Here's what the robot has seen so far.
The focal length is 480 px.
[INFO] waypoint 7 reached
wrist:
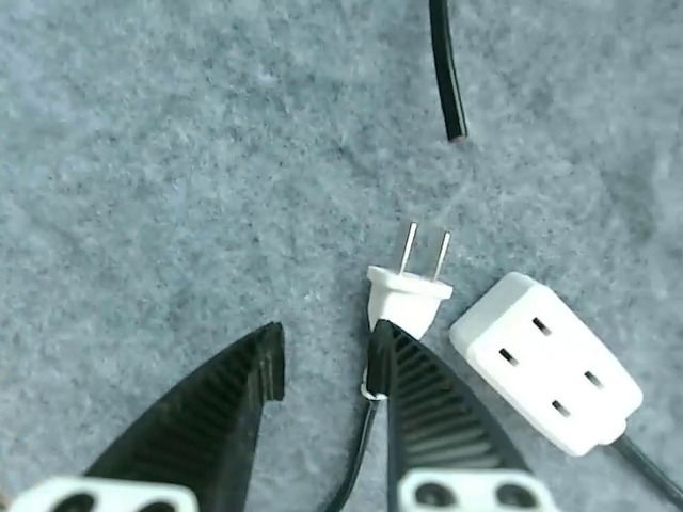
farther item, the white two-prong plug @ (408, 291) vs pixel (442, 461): The white two-prong plug @ (408, 291).
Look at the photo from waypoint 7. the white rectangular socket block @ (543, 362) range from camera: 13.9 cm.
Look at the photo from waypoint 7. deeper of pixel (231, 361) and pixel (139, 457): Pixel (231, 361).
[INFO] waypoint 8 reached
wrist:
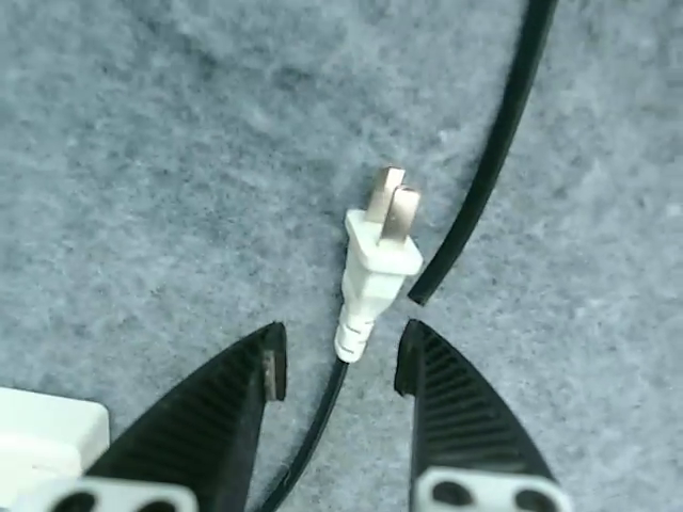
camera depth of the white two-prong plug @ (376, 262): 12.6 cm.
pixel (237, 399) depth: 9.9 cm.
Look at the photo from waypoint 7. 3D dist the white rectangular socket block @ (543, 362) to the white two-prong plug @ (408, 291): 4.3 cm.
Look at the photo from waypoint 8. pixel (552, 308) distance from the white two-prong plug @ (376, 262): 6.3 cm.
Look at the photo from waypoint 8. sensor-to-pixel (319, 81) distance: 13.0 cm.
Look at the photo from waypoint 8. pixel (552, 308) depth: 15.0 cm.
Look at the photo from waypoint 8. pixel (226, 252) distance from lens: 14.3 cm.
